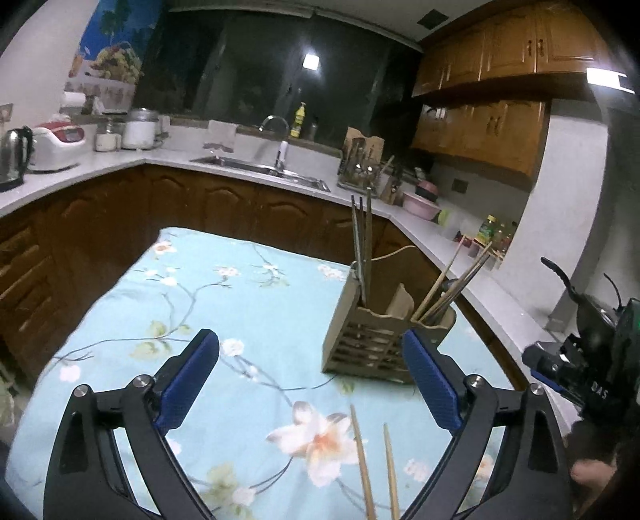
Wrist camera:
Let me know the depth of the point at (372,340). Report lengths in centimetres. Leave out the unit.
29.2
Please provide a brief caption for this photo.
Robot gripper above a kitchen table with a utensil caddy
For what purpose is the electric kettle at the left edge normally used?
Boiling water.
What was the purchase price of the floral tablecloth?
The photo does not show this.
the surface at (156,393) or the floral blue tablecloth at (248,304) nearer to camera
surface at (156,393)
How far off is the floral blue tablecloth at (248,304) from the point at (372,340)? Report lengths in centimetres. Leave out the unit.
21.4
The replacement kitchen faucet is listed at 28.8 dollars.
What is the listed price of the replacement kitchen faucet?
28.8 dollars
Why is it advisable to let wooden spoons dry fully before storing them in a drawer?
Drying them fully helps to prevent mold and cracking.
